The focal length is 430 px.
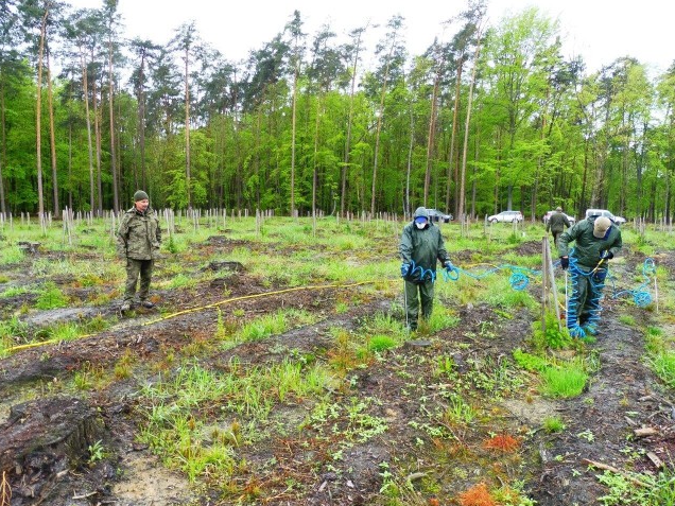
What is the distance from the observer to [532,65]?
27.7 meters

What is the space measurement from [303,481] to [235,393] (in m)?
1.55

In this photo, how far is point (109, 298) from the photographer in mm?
8565

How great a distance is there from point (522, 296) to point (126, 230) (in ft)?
24.5

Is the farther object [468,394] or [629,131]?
[629,131]

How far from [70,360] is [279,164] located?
1247 inches

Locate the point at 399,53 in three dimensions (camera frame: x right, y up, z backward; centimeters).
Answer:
(434, 1396, -3020)

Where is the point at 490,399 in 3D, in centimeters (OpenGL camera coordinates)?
(168, -160, -473)

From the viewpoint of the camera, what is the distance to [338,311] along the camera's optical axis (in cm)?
785

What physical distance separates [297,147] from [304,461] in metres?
32.6

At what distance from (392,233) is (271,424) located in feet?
61.1

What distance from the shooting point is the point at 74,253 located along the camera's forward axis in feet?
46.3

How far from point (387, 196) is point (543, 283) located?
117 ft

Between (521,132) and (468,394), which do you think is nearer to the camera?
(468,394)

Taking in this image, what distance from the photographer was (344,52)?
30597 mm

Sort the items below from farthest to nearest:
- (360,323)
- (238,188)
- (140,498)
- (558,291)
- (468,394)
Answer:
1. (238,188)
2. (558,291)
3. (360,323)
4. (468,394)
5. (140,498)

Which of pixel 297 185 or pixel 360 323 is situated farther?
pixel 297 185

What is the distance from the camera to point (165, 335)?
6.25 m

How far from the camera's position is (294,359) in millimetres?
5493

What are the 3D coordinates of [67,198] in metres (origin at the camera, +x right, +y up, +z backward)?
(-26.38, 5.29, -42.06)

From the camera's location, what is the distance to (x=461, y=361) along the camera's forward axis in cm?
540

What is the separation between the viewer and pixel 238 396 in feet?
14.7

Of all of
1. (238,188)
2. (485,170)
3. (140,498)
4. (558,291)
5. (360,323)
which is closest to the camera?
(140,498)
